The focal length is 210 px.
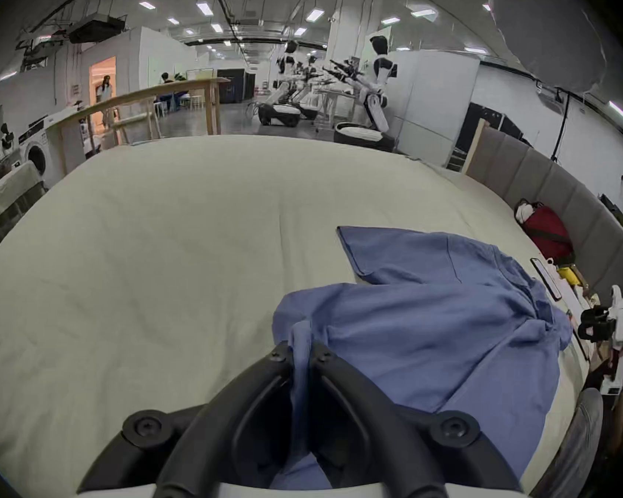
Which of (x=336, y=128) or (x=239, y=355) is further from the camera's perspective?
(x=336, y=128)

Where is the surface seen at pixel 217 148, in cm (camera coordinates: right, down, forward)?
(-30.4, -33.3, 59.4)

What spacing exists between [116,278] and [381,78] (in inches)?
99.96

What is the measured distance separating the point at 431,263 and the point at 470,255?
0.113m

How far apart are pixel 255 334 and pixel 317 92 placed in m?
4.686

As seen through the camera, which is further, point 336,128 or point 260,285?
point 336,128

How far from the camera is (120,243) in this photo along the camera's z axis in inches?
8.96

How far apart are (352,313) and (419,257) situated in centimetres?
18.1

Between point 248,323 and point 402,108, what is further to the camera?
point 402,108

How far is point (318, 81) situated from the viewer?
3.397 meters

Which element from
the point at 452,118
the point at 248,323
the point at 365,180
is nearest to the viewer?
the point at 248,323

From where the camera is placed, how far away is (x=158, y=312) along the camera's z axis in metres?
0.172

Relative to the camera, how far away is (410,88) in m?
2.309

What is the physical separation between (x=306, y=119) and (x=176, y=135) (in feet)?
8.863

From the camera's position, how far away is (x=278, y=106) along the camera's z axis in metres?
2.867

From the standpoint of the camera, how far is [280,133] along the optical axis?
111.46 inches

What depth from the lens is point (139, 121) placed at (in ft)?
5.405

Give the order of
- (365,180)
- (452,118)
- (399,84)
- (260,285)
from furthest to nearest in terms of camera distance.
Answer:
(399,84) → (452,118) → (365,180) → (260,285)

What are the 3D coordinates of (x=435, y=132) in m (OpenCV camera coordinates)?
(1.667, -1.553, 2.226)

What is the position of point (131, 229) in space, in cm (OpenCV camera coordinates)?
(-28.4, -3.1, 25.2)

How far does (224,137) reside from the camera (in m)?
0.713

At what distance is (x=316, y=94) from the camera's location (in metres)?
3.718

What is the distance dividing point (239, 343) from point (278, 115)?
11.698 feet
